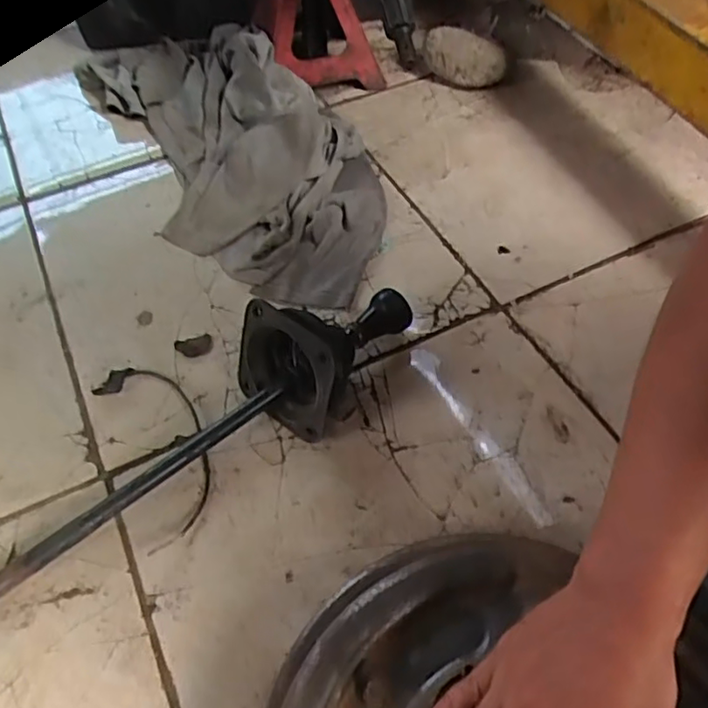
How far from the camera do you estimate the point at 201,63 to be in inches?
31.28

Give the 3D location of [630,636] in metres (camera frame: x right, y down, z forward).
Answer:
(0.139, 0.143, 0.314)

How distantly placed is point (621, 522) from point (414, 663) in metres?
0.172

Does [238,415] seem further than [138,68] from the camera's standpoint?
No

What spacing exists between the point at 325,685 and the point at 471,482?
0.669ft

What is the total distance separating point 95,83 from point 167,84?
0.361 feet

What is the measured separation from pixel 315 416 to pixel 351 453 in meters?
0.048

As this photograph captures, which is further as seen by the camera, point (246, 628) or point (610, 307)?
point (610, 307)

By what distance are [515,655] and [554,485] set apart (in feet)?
0.617

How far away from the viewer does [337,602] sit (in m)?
0.431

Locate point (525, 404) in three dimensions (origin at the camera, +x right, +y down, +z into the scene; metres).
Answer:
(0.153, 0.045, 0.557)

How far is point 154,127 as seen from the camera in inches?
30.63

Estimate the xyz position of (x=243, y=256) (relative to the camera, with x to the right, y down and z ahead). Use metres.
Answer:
(-0.113, -0.100, 0.640)

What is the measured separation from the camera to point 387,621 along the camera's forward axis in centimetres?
40.8

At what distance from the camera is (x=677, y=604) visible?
31.2cm

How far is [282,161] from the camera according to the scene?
69.1 centimetres

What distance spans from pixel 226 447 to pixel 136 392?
10.1 cm

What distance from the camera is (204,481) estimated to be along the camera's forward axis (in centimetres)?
51.7

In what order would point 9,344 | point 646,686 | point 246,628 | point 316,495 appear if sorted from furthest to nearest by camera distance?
point 9,344 → point 316,495 → point 246,628 → point 646,686

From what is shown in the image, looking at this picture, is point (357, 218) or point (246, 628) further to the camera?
point (357, 218)

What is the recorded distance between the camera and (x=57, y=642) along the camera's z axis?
44.3 cm

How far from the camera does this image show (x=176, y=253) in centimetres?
66.9

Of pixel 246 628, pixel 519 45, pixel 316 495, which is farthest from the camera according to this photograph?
pixel 519 45
